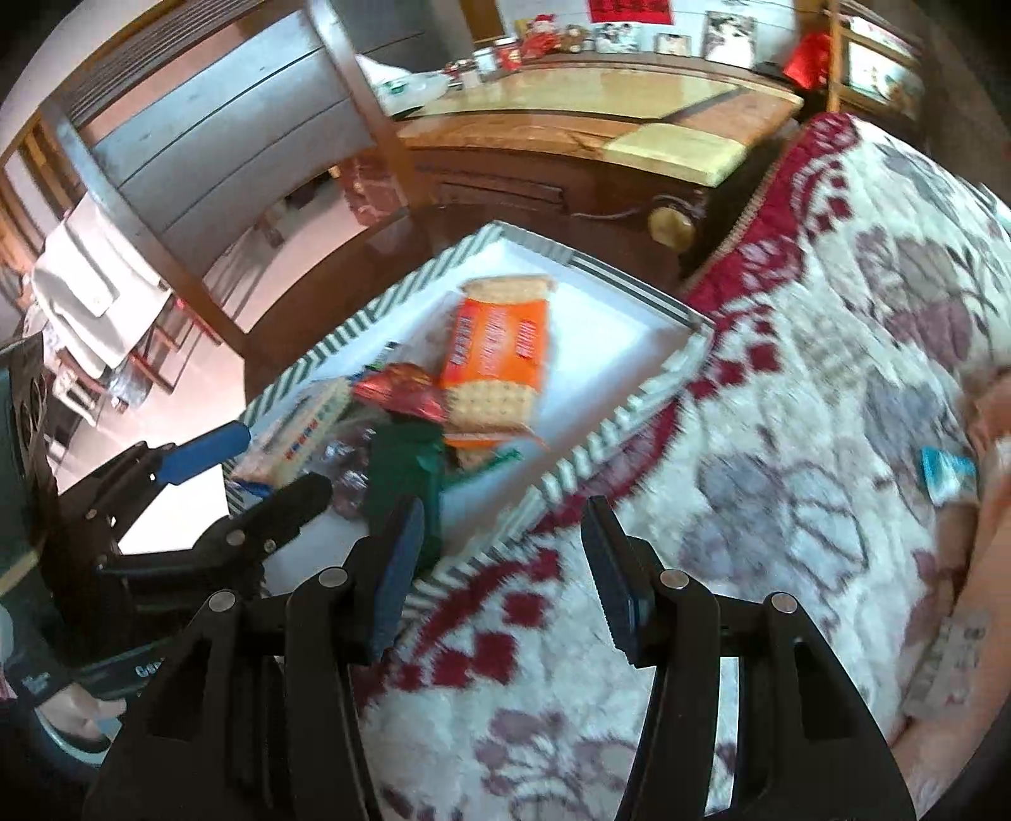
Point to the dark green packet.
=> x=405, y=467
Can I get the width of the orange cracker packet? Reply in plain English.
=> 2.4 inches, roughly.
Locate the red-and-white floral blanket and estimate the distance from the camera (inches).
=> x=822, y=379, 8.4 inches
Where in the image do you see a red packet, and how far from the camera (in inches)?
=> x=405, y=388, 7.9 inches
